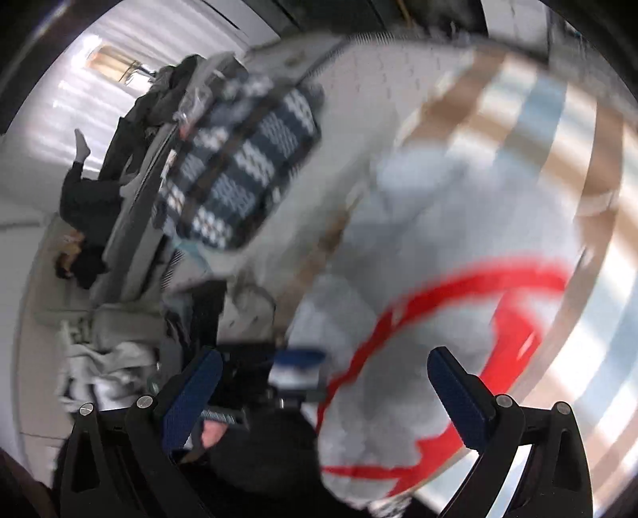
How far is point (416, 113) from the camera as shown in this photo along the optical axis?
0.871 feet

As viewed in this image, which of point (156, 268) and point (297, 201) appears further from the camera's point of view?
point (156, 268)

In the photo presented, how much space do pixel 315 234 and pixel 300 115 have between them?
0.155m

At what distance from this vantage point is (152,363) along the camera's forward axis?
2.850 ft

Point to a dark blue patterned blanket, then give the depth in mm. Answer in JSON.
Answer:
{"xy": [243, 167], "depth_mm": 254}

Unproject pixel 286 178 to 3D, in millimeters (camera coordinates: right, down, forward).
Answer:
(-51, -120, 289)

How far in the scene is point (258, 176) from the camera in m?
0.269

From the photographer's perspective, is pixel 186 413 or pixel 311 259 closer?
pixel 186 413

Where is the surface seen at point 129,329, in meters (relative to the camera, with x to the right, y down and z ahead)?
(-0.936, 0.260, 0.872)

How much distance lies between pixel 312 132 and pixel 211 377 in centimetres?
29.9

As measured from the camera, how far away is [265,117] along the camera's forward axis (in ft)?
0.765

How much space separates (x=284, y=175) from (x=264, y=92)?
4.43 inches

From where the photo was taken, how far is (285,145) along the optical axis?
26.8cm

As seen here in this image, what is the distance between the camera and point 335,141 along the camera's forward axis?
0.292m

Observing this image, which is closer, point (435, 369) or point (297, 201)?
point (435, 369)

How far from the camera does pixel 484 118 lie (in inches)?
8.55

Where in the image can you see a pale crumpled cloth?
(103, 375)

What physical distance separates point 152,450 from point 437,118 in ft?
1.235

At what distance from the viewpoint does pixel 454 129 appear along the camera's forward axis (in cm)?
23.5
